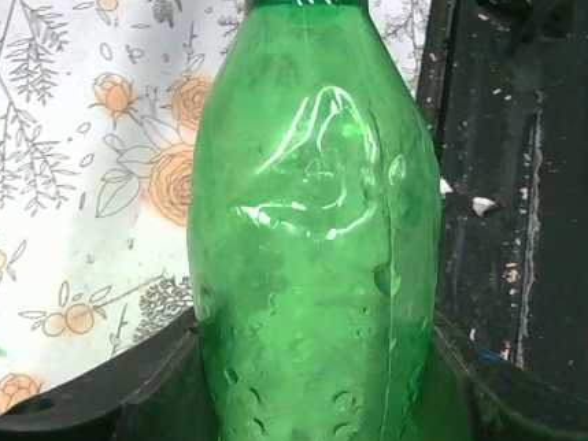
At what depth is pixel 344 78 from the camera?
3.94 inches

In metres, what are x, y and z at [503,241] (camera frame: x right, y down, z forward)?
(0.123, 0.012, 0.309)

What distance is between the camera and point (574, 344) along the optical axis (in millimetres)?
305

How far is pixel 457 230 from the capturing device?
0.994ft

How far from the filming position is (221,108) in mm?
103

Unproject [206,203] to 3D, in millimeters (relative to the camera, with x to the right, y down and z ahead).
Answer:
(-16, -3, 103)

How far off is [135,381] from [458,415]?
0.06 metres

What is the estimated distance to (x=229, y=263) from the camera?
10.0 centimetres

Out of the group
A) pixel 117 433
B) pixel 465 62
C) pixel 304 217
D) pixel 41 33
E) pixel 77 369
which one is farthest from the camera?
pixel 465 62

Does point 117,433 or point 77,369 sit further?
point 77,369

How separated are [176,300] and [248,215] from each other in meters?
0.16

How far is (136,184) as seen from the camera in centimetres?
25.4

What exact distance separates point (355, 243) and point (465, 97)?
0.26 m

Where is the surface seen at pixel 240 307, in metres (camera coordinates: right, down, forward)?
(-0.010, 0.016, 0.101)

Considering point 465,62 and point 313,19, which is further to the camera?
point 465,62

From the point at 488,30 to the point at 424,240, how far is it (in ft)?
0.92

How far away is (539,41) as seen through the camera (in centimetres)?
34.6

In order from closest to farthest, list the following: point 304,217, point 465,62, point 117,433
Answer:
point 117,433, point 304,217, point 465,62

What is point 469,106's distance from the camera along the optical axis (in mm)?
323

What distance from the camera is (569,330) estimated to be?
30.6 centimetres

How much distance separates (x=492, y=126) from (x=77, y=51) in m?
0.23

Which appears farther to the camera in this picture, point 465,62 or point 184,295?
point 465,62

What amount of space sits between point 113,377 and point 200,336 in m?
0.03
